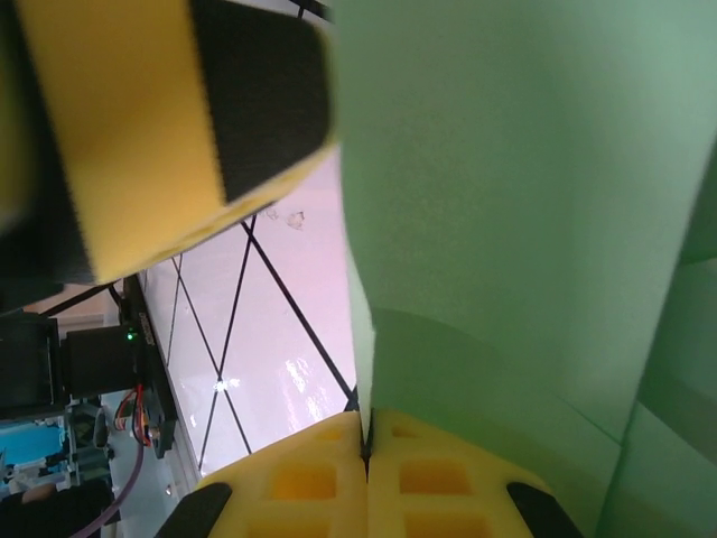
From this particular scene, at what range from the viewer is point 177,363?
35.1cm

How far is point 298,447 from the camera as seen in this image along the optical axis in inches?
2.93

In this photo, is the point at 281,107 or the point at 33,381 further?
the point at 33,381

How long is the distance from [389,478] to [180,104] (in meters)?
0.063

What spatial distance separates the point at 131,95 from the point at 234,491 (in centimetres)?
6.0

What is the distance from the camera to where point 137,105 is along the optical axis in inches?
2.62

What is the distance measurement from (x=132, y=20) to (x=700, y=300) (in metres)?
0.095

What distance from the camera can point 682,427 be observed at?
0.233 feet

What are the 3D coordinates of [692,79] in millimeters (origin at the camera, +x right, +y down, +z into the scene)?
(51, -30, 67)

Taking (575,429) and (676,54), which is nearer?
(676,54)

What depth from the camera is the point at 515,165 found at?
0.093 metres

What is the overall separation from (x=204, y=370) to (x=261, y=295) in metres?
0.116

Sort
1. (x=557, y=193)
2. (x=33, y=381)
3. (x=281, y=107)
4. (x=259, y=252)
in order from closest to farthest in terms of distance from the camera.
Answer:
(x=281, y=107) → (x=557, y=193) → (x=259, y=252) → (x=33, y=381)

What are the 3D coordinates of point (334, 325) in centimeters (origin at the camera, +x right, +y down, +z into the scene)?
(-0.8, 1.8, 15.5)

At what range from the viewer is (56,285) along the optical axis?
0.095 metres

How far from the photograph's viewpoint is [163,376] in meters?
0.388

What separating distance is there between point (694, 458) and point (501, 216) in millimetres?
55

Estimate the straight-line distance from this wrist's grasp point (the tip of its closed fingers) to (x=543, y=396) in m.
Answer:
0.039

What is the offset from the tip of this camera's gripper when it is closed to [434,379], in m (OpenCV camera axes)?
(0.017, -0.007, 0.021)

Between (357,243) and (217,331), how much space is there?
16.5 cm

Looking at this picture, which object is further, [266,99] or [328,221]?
[328,221]

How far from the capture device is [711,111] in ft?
0.215

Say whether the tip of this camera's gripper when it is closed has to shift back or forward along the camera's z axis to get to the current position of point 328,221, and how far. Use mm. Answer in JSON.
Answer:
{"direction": "forward", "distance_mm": 60}

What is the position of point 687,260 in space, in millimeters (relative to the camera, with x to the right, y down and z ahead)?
(53, -2, 70)

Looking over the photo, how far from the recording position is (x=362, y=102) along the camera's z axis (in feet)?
0.400

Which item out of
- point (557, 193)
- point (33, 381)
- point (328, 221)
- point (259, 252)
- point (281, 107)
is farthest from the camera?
point (33, 381)

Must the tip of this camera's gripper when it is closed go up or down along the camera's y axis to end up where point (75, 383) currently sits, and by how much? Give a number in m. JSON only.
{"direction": "down", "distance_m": 0.061}
